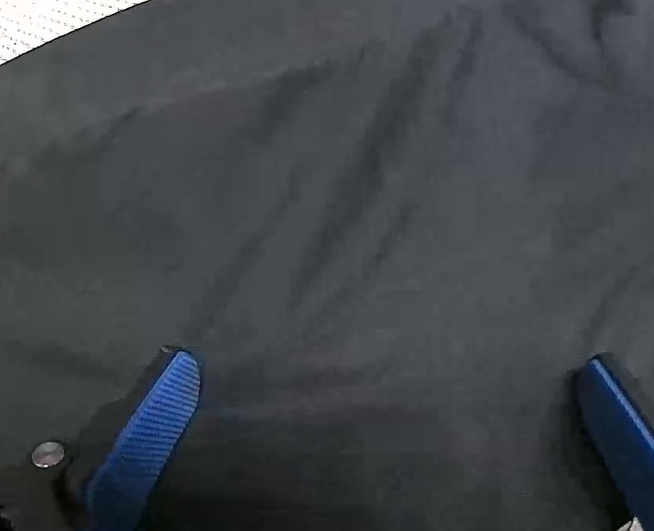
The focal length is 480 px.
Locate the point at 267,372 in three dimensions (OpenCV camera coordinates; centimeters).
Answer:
(-1.7, 2.9, 13.1)

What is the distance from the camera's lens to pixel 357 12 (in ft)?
0.653

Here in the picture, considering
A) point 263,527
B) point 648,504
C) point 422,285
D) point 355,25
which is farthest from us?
point 355,25

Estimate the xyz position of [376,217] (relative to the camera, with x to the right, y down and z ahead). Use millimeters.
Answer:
(16, -15, 154)

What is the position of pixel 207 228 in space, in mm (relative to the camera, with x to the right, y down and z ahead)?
(-38, -11, 150)

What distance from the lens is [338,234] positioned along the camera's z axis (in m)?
0.151

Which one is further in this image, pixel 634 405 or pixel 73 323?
pixel 73 323

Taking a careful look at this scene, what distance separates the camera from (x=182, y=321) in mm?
137

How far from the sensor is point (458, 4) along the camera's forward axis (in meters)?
0.201

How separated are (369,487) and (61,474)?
2.90 inches

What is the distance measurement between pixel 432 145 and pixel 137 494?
141 mm

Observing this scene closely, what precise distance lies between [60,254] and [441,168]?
13.5 cm

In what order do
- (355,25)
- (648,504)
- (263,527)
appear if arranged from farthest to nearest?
(355,25) → (263,527) → (648,504)

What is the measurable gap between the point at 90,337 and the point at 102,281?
0.019 metres

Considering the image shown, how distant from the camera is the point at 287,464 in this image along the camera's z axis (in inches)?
4.66

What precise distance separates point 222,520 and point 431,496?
0.174 feet

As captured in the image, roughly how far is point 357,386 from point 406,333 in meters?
0.021

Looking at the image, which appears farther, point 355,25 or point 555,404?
point 355,25

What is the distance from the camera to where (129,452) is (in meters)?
0.088

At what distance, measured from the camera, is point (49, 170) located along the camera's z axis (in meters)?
0.166

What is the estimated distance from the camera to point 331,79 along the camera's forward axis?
179mm

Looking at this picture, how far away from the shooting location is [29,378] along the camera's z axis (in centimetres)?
12.6

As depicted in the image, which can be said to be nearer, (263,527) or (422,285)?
(263,527)
